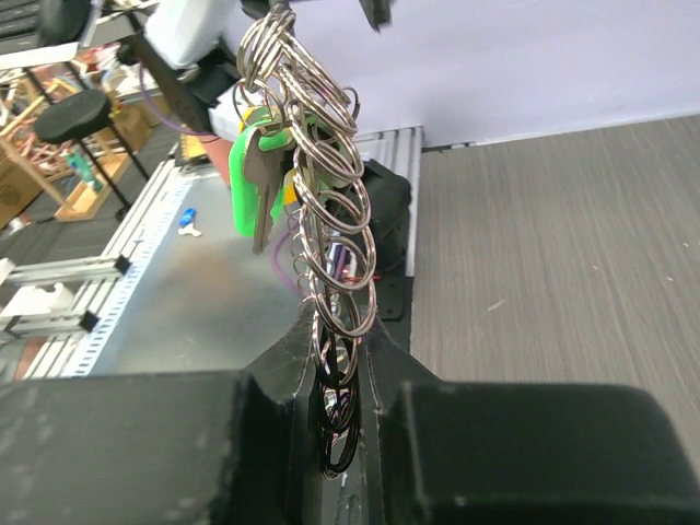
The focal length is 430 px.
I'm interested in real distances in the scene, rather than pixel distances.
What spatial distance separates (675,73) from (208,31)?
2.170 feet

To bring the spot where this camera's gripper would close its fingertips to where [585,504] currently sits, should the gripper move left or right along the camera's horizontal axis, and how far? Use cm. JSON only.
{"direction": "right", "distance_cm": 1.9}

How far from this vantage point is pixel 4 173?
2.588 metres

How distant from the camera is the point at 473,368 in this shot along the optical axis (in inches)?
18.18

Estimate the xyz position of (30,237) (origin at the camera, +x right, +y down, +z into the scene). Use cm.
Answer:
(-187.6, -14.1, 247.2)

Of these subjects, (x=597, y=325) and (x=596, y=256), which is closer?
(x=597, y=325)

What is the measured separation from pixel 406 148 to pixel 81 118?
153.4cm

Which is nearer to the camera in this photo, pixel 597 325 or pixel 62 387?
pixel 62 387

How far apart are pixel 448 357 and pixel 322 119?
1.324 ft

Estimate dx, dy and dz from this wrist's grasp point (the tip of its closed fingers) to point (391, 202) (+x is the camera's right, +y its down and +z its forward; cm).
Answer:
(4.7, -8.4, 33.2)

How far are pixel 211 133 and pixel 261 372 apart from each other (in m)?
0.519

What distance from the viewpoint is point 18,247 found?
8.003ft

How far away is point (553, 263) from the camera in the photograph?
1.694 ft

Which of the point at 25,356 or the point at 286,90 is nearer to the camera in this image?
the point at 286,90

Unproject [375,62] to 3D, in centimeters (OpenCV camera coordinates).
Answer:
(3.9, -32.4, 69.4)

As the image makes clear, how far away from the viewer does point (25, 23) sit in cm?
54.3

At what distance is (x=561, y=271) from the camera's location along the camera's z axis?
19.91 inches

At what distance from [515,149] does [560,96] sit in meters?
0.122

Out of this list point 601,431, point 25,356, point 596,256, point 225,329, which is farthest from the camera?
point 25,356

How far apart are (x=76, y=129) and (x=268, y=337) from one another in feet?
5.198

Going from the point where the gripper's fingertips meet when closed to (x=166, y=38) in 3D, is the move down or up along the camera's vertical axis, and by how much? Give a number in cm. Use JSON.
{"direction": "up", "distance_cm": 25.4}

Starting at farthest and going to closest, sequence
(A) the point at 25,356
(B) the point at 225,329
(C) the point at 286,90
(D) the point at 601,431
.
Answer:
(A) the point at 25,356, (B) the point at 225,329, (C) the point at 286,90, (D) the point at 601,431

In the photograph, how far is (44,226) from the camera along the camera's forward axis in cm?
250.0

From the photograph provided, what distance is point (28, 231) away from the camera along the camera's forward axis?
2.526 m

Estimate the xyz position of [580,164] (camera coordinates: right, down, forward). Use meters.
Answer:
(0.327, -0.139, 0.607)

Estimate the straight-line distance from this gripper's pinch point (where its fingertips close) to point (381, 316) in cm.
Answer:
38.3

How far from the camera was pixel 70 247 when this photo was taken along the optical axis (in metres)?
2.267
